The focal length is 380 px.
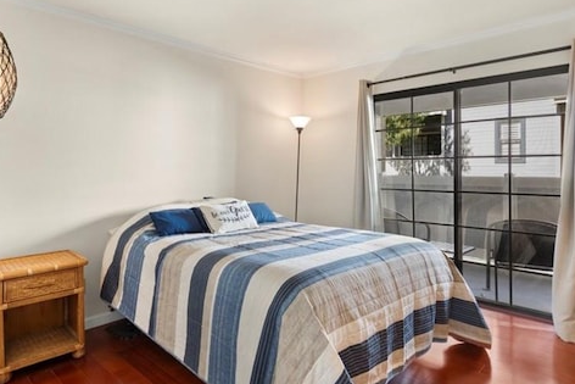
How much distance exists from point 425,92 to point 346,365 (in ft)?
9.21

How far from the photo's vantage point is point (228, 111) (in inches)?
151

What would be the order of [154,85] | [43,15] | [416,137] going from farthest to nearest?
[416,137], [154,85], [43,15]

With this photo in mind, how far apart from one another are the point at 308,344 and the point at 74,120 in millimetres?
2335

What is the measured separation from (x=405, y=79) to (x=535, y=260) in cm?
198

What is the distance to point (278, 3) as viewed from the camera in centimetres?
262

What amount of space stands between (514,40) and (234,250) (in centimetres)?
285

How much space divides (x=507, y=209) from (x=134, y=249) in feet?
10.0

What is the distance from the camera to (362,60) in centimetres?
406

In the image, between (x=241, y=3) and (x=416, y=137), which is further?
(x=416, y=137)

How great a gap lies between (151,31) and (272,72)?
1.53m

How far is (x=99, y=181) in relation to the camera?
2900mm

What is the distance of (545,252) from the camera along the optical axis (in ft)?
10.7

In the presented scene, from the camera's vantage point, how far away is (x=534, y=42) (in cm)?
308

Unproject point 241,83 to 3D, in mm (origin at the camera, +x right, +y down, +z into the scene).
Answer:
(-490, -1154, 3970)

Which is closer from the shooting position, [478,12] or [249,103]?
[478,12]

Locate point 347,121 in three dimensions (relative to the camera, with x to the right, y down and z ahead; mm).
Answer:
(667, -795, 4258)

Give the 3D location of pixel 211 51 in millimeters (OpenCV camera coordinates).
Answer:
(-746, -1368, 3617)

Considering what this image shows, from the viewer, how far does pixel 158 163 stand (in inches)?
129

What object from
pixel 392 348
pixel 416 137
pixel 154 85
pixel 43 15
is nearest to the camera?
pixel 392 348

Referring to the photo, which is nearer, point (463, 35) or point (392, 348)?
point (392, 348)

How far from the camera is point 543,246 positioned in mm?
3245

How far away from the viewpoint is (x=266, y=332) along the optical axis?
1.68m
